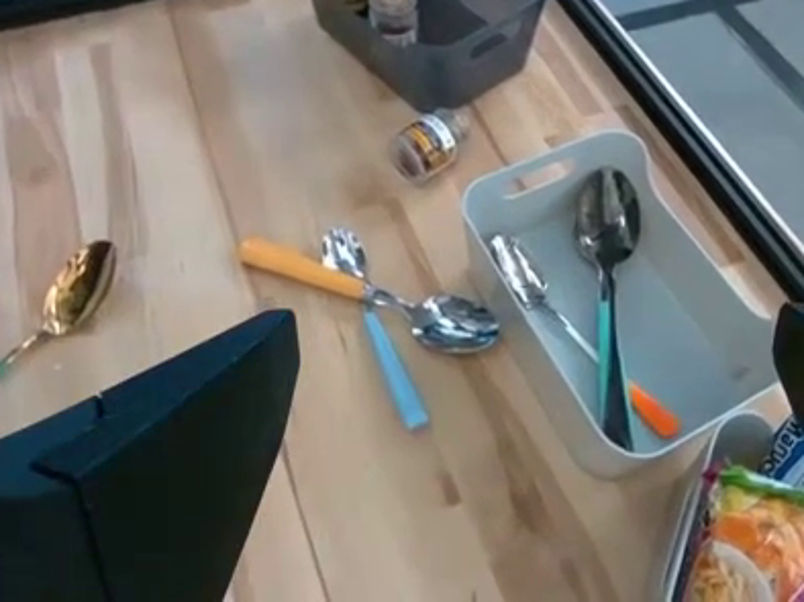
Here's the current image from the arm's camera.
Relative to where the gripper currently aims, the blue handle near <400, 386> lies 67 millimetres left and 179 millimetres down.
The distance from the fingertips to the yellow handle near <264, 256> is 385 millimetres.
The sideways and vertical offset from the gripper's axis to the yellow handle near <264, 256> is 167 millimetres left and 121 millimetres down.
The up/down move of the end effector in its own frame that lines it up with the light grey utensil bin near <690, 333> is 171 millimetres down.
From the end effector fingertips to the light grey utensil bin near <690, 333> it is 372 millimetres.
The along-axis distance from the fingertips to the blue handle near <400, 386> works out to 255 millimetres.
